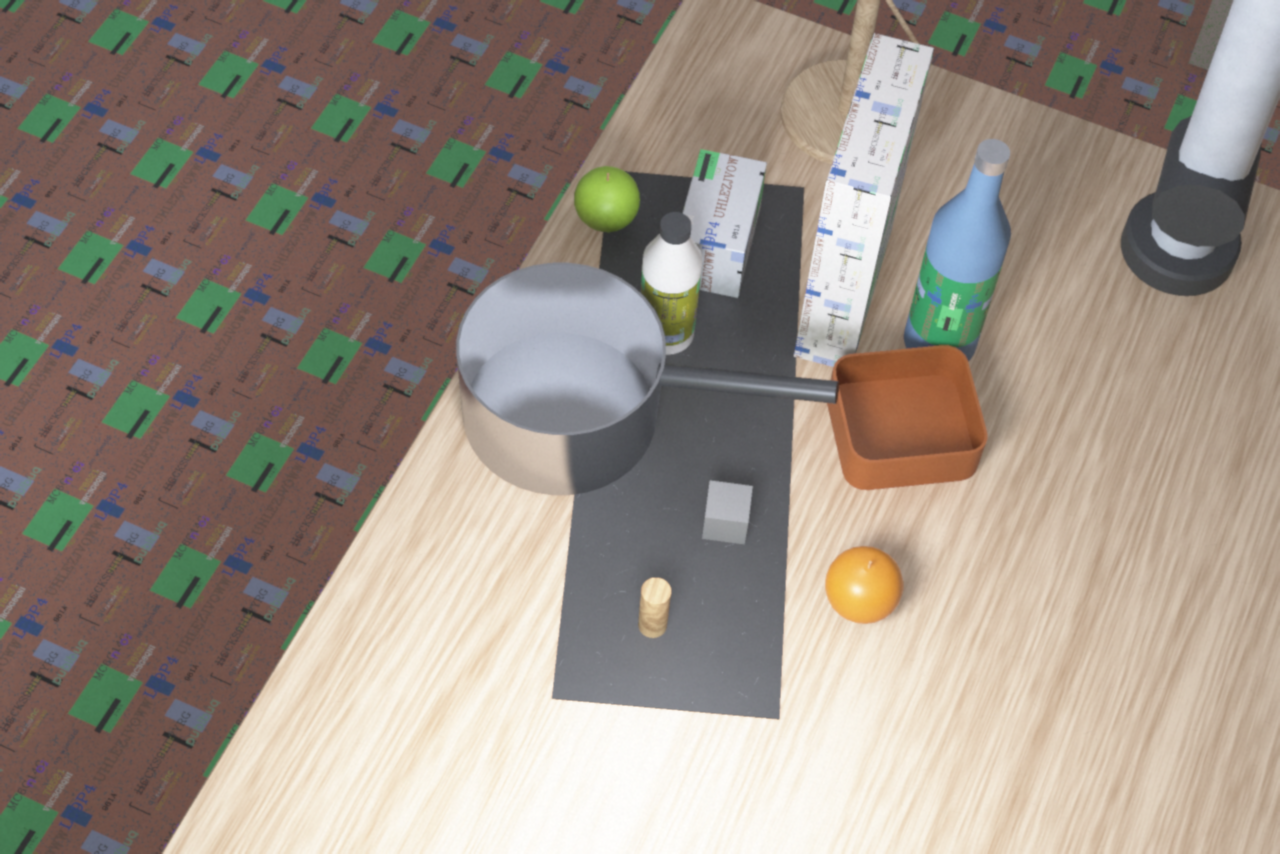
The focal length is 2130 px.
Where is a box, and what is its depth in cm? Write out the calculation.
Location: (724, 216)
Endpoints: (702, 289), (734, 156)
Size in the image = √((734 - 702)² + (289 - 156)²) = 137 px
Real size ≈ 14.3 cm
Distance from the camera = focal length × real size / size in the image = 2130 × 14.3 / 137 = 222.3 cm
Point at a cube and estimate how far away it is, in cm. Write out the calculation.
Location: (727, 512)
Endpoints: (723, 541), (731, 483)
Size in the image = √((731 - 723)² + (541 - 483)²) = 59 px
Real size ≈ 5.7 cm
Distance from the camera = focal length × real size / size in the image = 2130 × 5.7 / 59 = 205.8 cm
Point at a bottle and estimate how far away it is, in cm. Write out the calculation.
Location: (962, 259)
Endpoints: (928, 237), (1004, 257)
Size in the image = √((1004 - 928)² + (257 - 237)²) = 79 px
Real size ≈ 7.5 cm
Distance from the camera = focal length × real size / size in the image = 2130 × 7.5 / 79 = 202.2 cm
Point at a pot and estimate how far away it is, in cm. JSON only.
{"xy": [578, 378], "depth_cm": 214.9}
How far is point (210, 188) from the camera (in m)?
3.09
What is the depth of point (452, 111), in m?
3.19
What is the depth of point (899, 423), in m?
2.14
